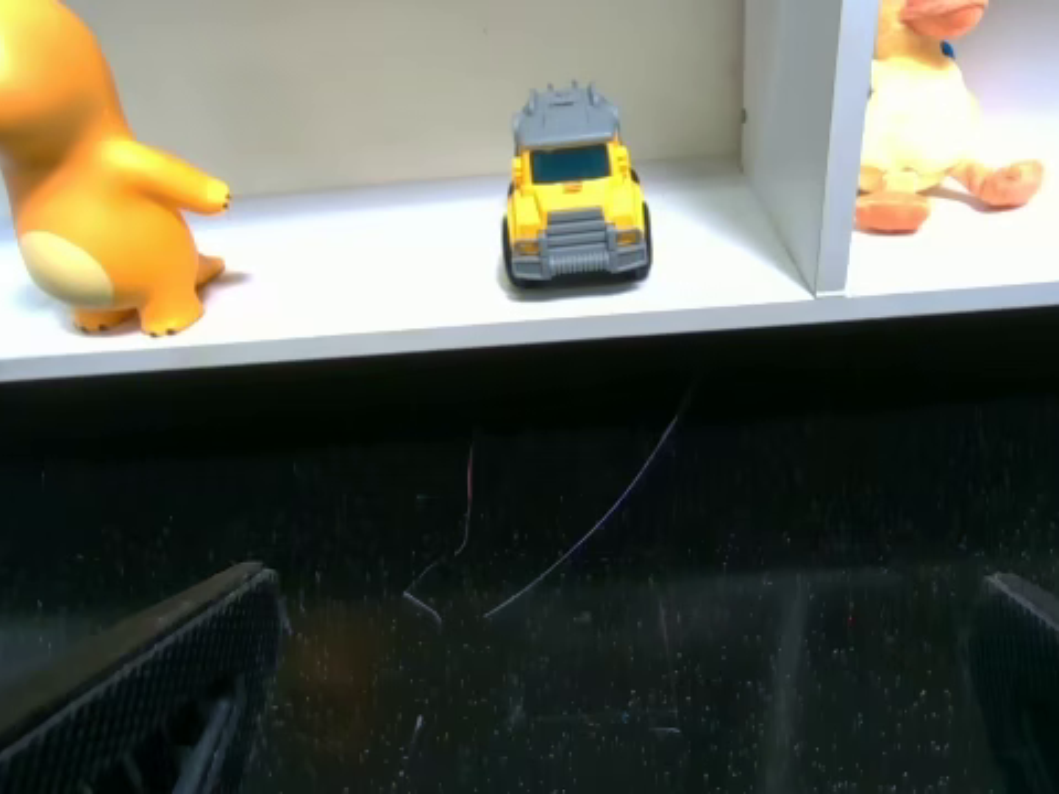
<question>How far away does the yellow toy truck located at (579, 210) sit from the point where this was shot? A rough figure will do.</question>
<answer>roughly 27 cm</answer>
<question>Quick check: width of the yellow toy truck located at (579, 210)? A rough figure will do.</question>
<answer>roughly 5 cm</answer>
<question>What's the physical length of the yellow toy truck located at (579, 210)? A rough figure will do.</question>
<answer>roughly 7 cm</answer>
